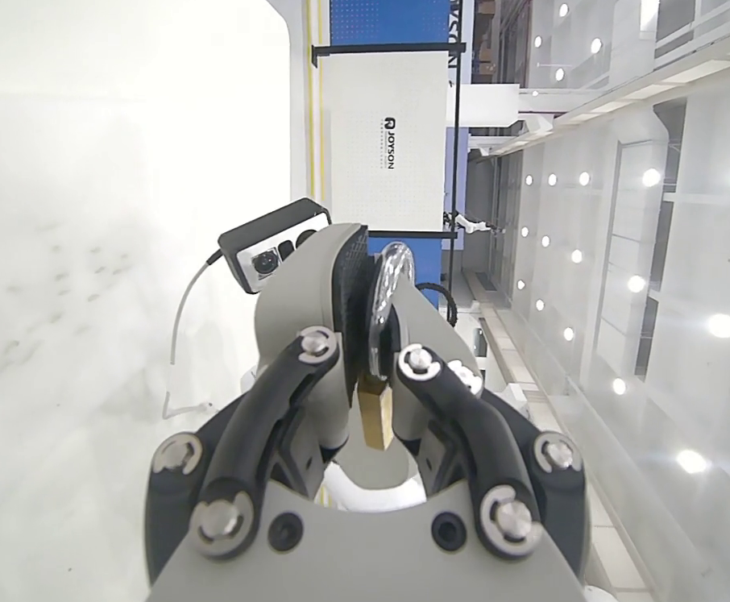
the camera and the point at (437, 39) more than 5 m apart? Answer yes or no.
Answer: no
I'd like the distance from the camera to the point at (710, 160). (in metres)
Answer: 3.51
How far off is the point at (69, 328) from whoever took this picture, in metres?
Answer: 0.24
From where this photo was taken, how far away is the point at (611, 442), in metres?
Answer: 4.99
